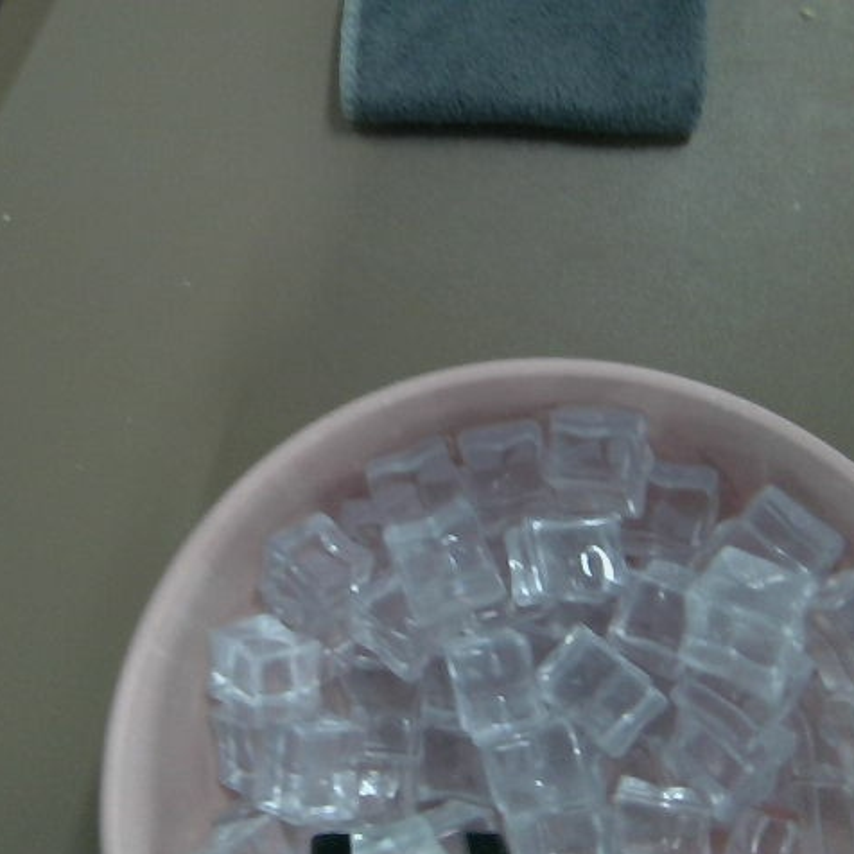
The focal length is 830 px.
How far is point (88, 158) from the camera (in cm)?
31.0
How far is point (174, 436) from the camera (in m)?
0.296
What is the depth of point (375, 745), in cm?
22.9
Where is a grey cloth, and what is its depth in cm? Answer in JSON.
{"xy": [598, 67], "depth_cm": 28.0}
